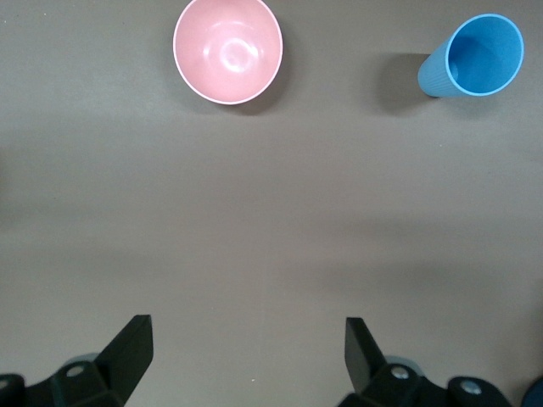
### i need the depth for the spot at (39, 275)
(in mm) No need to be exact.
The camera is 520 millimetres from the spot at (39, 275).

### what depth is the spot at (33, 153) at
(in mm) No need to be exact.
That's 485 millimetres.

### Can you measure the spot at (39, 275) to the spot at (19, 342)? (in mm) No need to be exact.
They're about 130 millimetres apart.

